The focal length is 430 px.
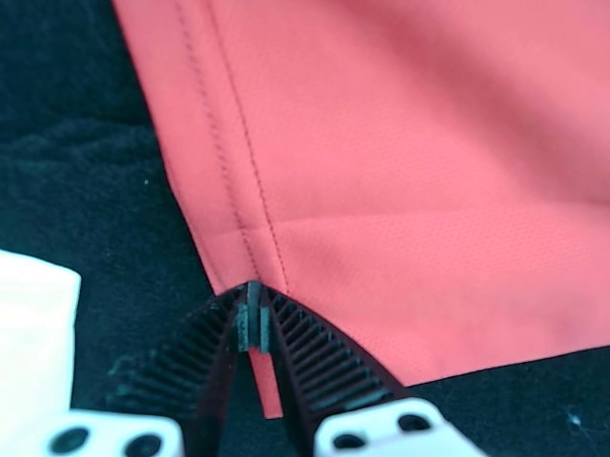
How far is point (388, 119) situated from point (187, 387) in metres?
0.091

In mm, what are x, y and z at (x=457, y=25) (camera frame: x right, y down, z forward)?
(44, -54, 119)

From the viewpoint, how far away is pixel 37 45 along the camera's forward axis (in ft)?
0.401

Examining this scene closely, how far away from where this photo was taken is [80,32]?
121 mm

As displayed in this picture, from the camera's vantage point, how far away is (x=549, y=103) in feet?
0.408

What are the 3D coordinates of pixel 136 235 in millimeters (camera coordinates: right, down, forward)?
(-52, 4, 142)

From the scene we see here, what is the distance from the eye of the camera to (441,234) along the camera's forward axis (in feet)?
0.447

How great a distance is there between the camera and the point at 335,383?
8.7cm

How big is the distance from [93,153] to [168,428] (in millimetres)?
94

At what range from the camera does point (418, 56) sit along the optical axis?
0.124 meters

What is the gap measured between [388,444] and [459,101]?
9.7 cm

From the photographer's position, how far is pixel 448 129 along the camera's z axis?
131 millimetres

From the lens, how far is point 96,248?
0.144 meters

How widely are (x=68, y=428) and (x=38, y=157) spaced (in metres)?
0.095

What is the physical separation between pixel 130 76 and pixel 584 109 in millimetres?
131

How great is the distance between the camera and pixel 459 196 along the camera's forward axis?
135mm

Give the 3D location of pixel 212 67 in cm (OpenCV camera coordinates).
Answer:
(-2.3, -4.3, 12.1)
